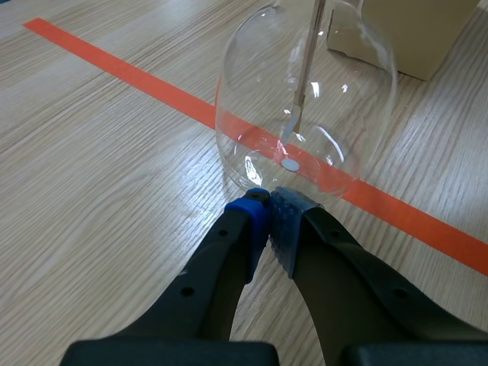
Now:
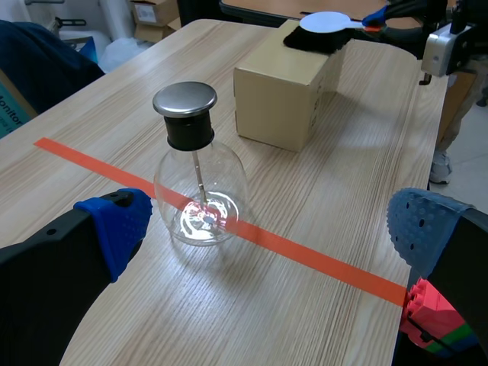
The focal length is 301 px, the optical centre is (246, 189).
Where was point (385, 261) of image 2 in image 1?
out of view
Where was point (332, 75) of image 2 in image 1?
out of view
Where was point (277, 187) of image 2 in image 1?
[398, 128]
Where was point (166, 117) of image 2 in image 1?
out of view
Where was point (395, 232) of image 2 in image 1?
on the gripper
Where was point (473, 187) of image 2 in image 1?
out of view
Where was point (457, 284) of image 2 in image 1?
on the gripper
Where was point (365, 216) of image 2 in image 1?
out of view
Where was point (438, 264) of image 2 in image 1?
on the gripper
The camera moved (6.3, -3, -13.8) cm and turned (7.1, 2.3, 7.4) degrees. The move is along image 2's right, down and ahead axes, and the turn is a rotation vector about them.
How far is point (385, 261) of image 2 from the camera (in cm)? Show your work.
Same point in image 1: out of view, so can't triangulate
Depth by eye: about 29.8 cm
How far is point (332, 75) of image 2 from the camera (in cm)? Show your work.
Same point in image 1: out of view, so can't triangulate
Depth by eye: about 43.9 cm
